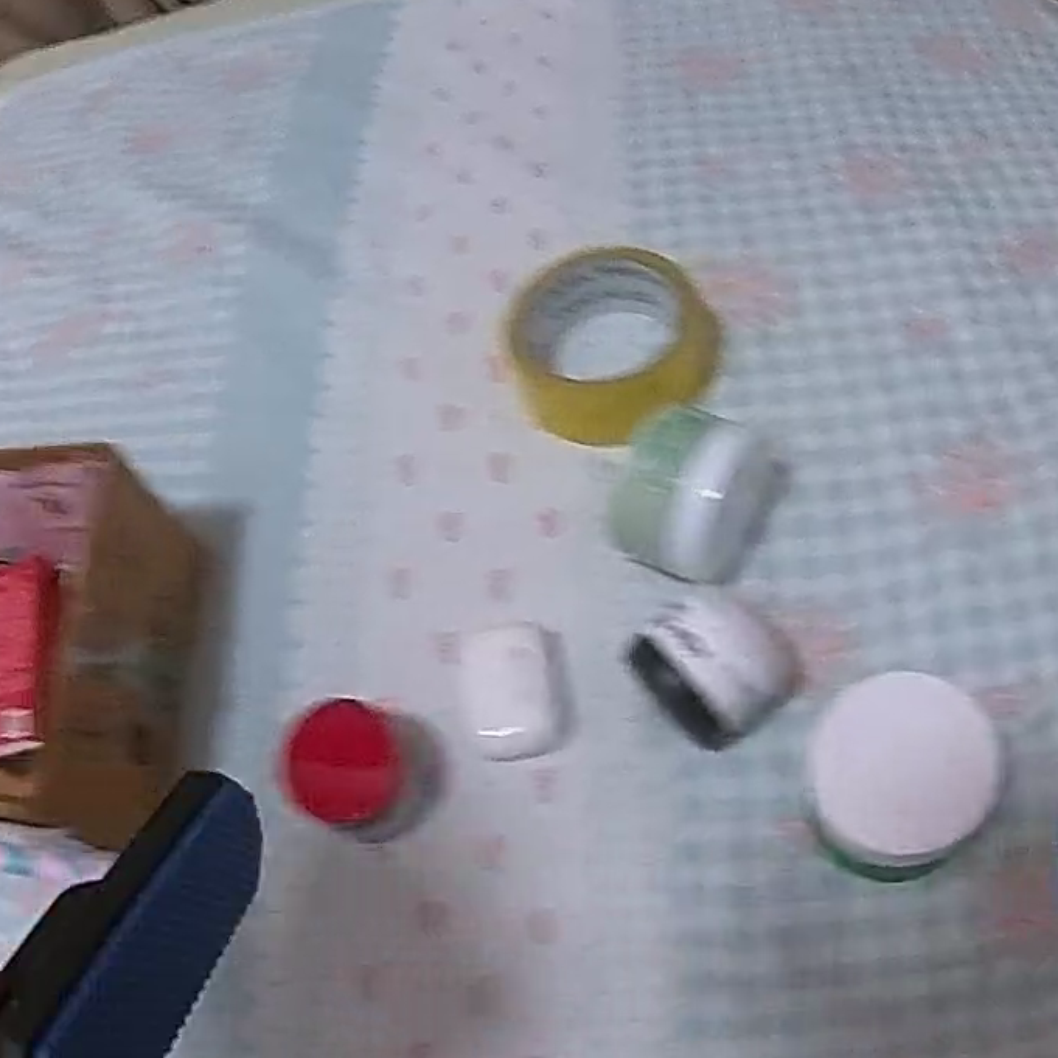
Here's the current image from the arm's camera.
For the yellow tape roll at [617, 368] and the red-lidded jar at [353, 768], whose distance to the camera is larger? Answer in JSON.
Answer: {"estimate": "yellow tape roll"}
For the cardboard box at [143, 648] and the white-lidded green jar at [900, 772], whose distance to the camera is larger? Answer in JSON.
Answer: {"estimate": "cardboard box"}
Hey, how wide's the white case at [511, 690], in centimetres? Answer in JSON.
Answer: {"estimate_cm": 4.1}
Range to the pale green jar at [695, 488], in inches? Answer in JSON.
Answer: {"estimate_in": 13.6}
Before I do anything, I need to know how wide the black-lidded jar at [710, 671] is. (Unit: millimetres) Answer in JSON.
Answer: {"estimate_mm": 55}
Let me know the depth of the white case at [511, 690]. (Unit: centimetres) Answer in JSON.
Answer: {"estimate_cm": 36.0}
